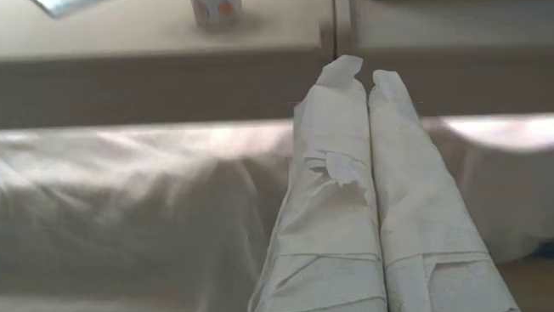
[request] What's the distance to pixel (550, 111) from the camera position? (Unit: m) Just the number.
[reply] 0.595
[request] What depth does the camera see pixel (211, 70) at? (Unit: m) Just the number.
[reply] 0.578
[request] What's the length of the vector from pixel (550, 111) to pixel (211, 70)? (Unit: m) Just the number.
[reply] 0.377
[request] Give me the depth of pixel (273, 116). (Unit: m) Just the number.
[reply] 0.622
[request] Does pixel (49, 60) sit beyond the 0.91 metres mark from the camera? (Y/N)
[reply] N
[request] From where this photo was taken, how far away is pixel (257, 197)? (Unit: m) Just the number.
[reply] 0.864
[request] Is pixel (473, 146) less than 0.5 metres away from where the picture was taken? (Y/N)
[reply] N
